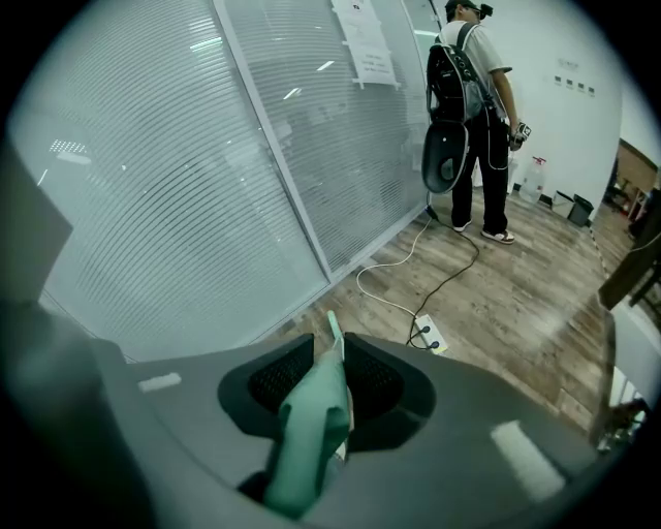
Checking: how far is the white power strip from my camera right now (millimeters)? 609 millimeters
